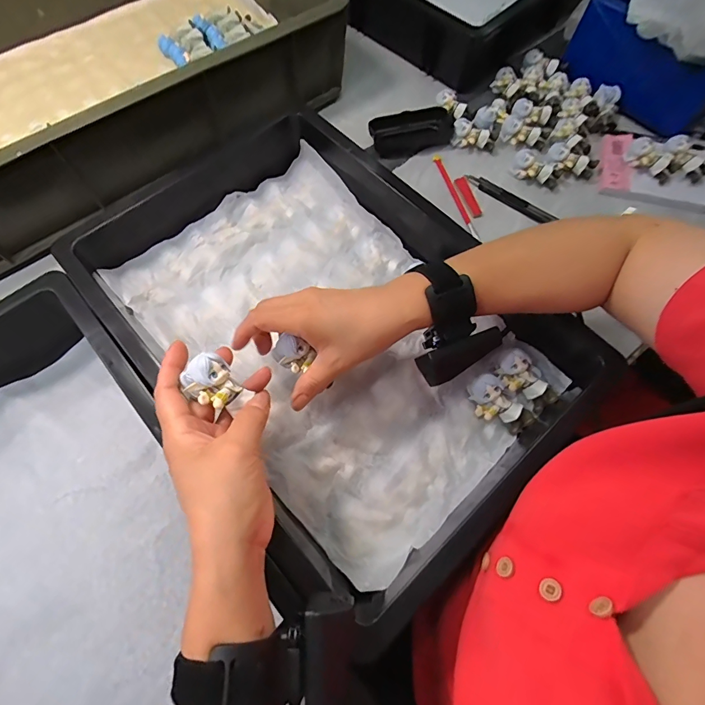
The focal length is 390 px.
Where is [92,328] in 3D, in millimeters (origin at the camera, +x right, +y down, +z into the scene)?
(-222, -21, 336)

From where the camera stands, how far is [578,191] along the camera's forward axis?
0.504 metres

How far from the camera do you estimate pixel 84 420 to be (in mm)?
383

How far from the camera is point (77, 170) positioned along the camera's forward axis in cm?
43.0

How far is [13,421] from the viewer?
0.382 metres

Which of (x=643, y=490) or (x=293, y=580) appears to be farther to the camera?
(x=293, y=580)

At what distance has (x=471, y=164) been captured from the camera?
1.750 feet

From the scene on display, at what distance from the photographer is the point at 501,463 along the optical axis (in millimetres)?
360

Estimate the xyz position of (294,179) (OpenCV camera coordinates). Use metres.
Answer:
(-0.072, -0.214, 0.486)

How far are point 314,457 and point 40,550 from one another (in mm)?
245

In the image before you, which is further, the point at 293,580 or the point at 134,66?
the point at 134,66

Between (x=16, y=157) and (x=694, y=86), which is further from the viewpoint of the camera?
(x=694, y=86)

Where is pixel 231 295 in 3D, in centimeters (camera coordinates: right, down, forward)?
(-13.1, -6.2, 42.6)

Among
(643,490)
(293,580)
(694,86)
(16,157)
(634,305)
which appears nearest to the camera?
(643,490)

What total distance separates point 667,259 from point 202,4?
2.473 ft

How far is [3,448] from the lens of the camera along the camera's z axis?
371mm

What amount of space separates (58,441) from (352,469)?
0.279m

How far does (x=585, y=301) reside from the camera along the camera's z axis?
0.319 m

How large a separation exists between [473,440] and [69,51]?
30.53 inches

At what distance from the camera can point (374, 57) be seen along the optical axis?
1.962ft

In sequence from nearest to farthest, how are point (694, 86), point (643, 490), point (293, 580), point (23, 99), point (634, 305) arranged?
point (643, 490)
point (293, 580)
point (634, 305)
point (694, 86)
point (23, 99)

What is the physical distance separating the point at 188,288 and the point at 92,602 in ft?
0.973

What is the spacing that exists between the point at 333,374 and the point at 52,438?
0.929 ft
